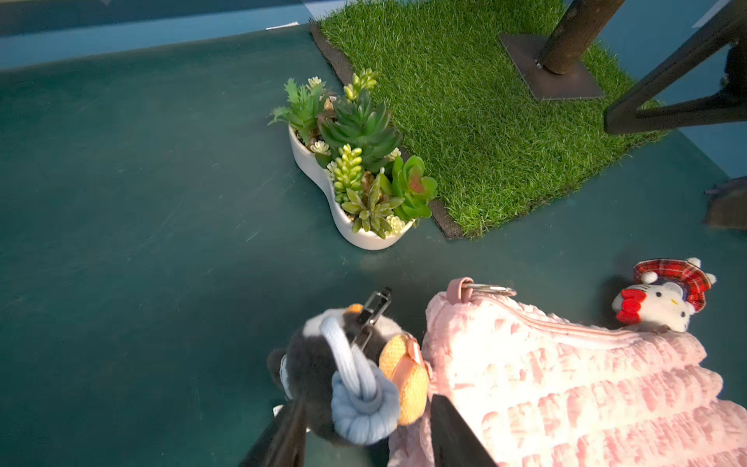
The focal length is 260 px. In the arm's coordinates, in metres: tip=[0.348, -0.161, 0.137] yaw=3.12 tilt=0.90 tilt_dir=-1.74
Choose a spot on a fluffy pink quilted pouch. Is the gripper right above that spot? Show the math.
Fluffy pink quilted pouch: at (566, 383)
Where the gripper would land: (340, 387)
Error right in the picture ≈ 0.147 m
Error up in the picture ≈ 0.002 m
Picture right, in the arm's axes = (cos(yaw), sin(yaw)) = (cos(3.12), sin(3.12)) = (-1.000, 0.022)
Picture up, in the arm's axes = (-sin(yaw), cos(yaw)) = (-0.022, -1.000)
Move = error right × picture right + error up × picture up = 0.147 × (-1.000, 0.022) + 0.002 × (-0.022, -1.000) = (-0.147, 0.001) m
New position = tip + move = (0.348, -0.161) + (-0.147, 0.001) = (0.201, -0.160) m
Length of the move = √((-0.147)² + 0.001²) = 0.147 m
Lined up (within 0.02 m)? 0.147 ≥ 0.02, so no
